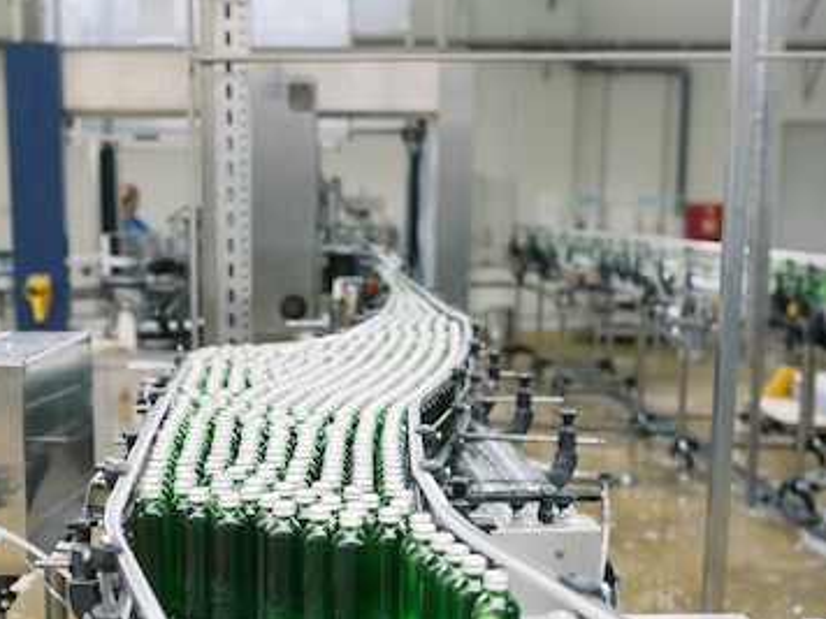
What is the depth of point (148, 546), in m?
1.890
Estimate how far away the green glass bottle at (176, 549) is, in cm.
190.0
